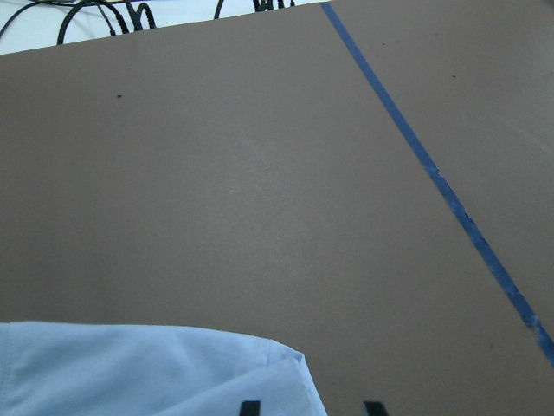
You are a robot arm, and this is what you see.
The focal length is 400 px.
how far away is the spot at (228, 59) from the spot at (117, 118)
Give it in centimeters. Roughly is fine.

11 cm

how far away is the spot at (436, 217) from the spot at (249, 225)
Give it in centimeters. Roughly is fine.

14 cm

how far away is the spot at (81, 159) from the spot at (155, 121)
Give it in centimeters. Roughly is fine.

6 cm

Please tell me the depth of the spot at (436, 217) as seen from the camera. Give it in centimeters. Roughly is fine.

29 cm

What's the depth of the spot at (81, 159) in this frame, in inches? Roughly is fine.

12 in

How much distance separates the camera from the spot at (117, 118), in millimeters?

319 mm

